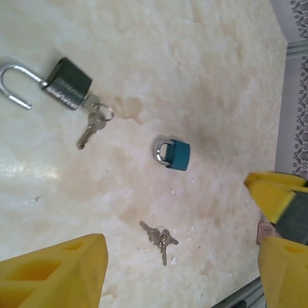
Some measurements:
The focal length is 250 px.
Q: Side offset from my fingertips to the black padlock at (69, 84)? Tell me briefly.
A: Looks like 9.0 centimetres left.
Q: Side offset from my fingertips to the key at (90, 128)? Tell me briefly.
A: Looks like 8.5 centimetres left.
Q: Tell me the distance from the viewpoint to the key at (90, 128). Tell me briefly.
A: Around 23.0 centimetres.
